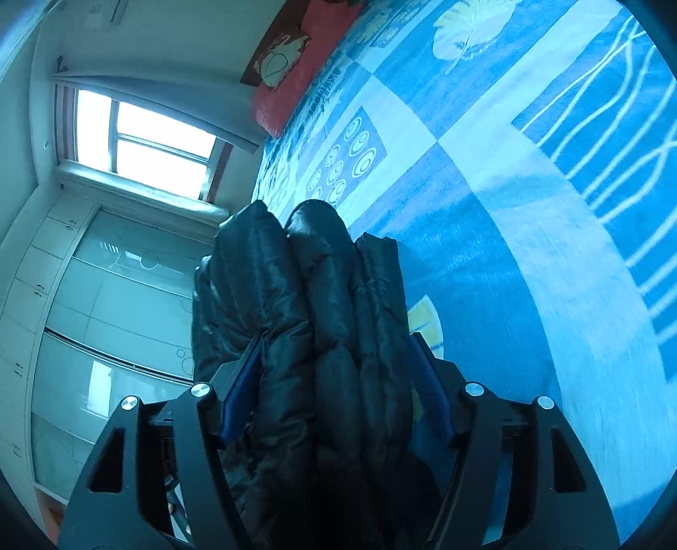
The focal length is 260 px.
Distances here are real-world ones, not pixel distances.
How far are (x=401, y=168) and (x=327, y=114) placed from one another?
1.083ft

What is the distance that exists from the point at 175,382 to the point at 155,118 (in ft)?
7.078

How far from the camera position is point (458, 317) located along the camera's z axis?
0.115m

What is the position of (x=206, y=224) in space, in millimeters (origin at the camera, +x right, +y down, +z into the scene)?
(-1246, -453, 2203)

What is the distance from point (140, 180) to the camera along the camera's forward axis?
1.829 m

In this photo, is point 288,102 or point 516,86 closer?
point 516,86

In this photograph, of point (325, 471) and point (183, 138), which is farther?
point (183, 138)

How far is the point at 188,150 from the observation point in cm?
177.0

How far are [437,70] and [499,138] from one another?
4.75 inches

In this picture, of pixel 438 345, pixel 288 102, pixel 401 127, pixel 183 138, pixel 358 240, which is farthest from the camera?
pixel 183 138

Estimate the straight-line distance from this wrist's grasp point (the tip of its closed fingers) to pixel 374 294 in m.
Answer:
0.031

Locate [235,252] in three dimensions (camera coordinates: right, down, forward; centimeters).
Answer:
(-5.5, -1.1, 13.3)

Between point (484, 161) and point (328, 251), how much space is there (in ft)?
0.320

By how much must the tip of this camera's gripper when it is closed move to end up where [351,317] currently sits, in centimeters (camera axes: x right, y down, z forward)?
(0.5, -1.6, -1.0)

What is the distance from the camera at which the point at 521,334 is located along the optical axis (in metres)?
0.083

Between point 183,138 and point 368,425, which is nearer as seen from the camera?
point 368,425

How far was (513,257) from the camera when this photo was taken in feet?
0.309

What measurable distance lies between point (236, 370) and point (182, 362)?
223.8 centimetres

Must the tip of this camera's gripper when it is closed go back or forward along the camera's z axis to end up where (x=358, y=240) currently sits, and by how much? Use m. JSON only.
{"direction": "forward", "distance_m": 0.028}

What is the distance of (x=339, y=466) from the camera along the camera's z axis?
87 millimetres

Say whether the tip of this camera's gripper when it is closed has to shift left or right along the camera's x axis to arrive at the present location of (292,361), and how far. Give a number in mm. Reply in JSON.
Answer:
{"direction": "left", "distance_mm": 21}

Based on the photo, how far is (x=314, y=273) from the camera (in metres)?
0.127

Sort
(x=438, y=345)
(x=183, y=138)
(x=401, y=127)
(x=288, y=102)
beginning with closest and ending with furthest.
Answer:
(x=438, y=345) → (x=401, y=127) → (x=288, y=102) → (x=183, y=138)

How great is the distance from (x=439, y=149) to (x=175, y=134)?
228.9cm

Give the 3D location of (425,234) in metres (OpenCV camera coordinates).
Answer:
(0.051, -0.023, 0.147)

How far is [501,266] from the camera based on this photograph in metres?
0.099

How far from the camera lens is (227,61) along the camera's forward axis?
3.637ft
